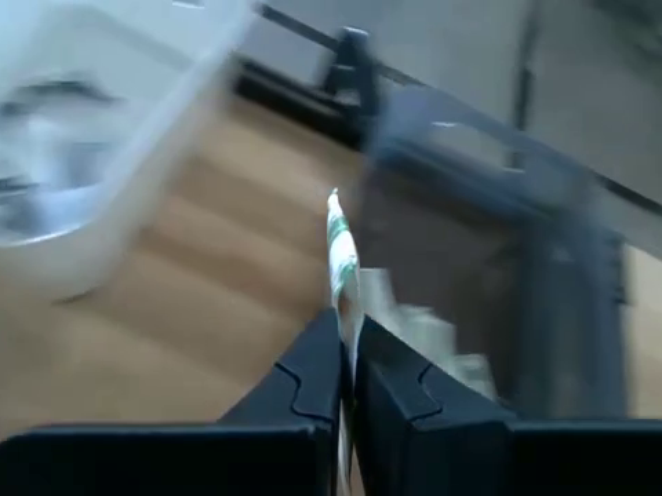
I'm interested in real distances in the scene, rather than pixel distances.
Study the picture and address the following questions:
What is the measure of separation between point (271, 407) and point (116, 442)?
0.03 metres

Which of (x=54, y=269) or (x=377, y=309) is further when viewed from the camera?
(x=377, y=309)

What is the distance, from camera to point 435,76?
1886mm

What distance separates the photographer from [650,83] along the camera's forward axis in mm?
2468

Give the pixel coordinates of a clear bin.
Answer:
[501, 219]

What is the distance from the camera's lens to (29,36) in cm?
26.6

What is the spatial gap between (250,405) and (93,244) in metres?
0.16

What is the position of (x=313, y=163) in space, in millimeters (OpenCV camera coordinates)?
(-12, -59, 312)

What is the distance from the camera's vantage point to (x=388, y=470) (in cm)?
7.0

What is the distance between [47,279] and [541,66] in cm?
246.5

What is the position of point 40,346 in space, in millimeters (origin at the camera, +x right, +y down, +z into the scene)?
(-138, 47, 203)

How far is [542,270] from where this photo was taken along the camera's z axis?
0.31 m

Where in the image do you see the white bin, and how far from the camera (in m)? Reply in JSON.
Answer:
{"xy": [18, 138], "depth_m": 0.227}

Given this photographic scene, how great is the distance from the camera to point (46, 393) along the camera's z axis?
195 millimetres

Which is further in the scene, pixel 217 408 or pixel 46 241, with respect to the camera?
pixel 217 408

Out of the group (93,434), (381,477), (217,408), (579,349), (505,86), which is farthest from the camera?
(505,86)

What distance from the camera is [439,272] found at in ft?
0.99

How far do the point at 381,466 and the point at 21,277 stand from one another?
8.27 inches

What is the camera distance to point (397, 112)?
0.26 metres

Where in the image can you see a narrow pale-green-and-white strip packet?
(335,262)
